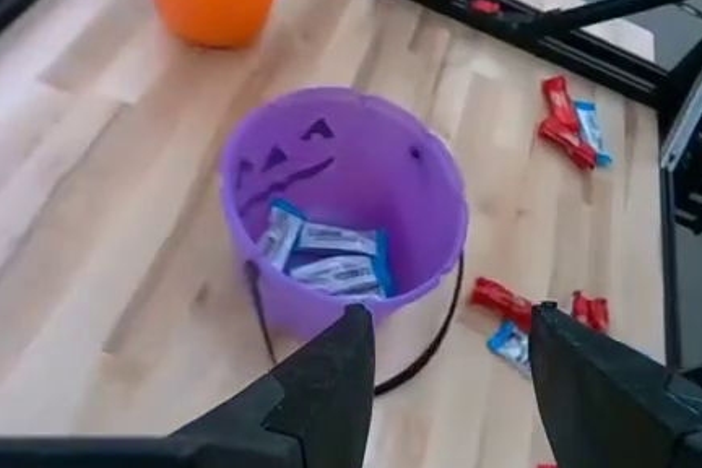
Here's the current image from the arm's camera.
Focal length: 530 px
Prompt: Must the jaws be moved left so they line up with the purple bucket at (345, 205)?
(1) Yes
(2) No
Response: 1

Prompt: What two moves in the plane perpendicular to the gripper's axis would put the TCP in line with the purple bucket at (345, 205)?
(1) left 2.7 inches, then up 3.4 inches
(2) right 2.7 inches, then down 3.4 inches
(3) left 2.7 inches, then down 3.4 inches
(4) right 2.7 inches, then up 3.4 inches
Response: 3

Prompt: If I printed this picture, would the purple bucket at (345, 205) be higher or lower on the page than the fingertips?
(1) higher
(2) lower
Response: 1

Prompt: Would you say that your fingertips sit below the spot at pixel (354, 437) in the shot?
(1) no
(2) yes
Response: 1

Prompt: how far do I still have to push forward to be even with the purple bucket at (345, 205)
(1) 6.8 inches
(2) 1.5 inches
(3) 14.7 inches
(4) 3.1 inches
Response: 3

